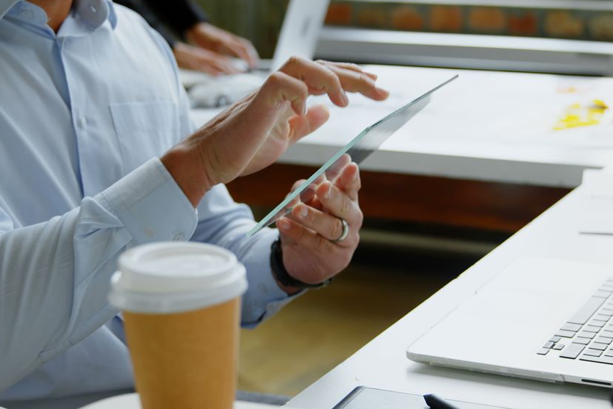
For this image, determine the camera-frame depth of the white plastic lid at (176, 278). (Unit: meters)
About 0.89 m.
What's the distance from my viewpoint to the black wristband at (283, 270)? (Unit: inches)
I'd estimate 59 in.
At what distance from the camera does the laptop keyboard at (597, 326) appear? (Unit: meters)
Roughly 1.23 m from the viewpoint.
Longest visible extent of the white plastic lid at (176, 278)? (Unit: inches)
I'd say 3 in.
